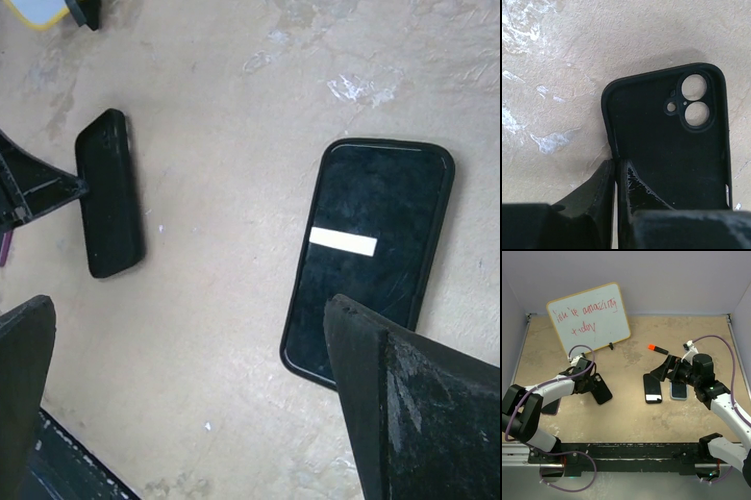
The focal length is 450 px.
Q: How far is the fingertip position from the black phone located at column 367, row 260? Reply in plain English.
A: Straight-line range from the fingertips to the black phone located at column 367, row 260: 153 millimeters.
